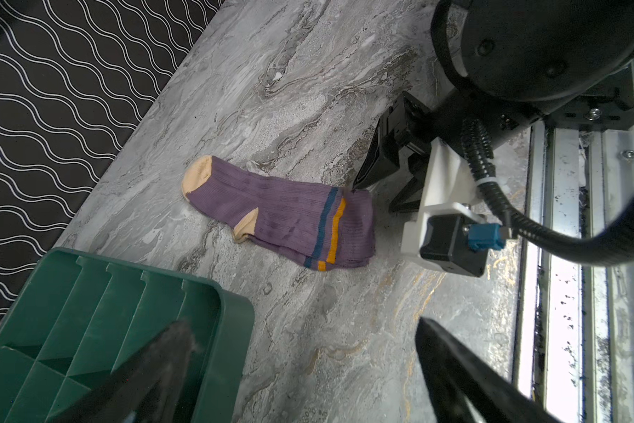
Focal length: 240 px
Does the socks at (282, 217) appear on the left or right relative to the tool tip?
The socks at (282, 217)? left.
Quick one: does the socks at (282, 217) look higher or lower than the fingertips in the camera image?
In the camera image, the socks at (282, 217) appears higher than the fingertips.
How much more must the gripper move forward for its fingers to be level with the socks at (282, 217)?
The socks at (282, 217) is 22.6 centimeters ahead.
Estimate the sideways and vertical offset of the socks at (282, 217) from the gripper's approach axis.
It's 2.6 centimeters to the left and 8.2 centimeters down in the gripper's frame.
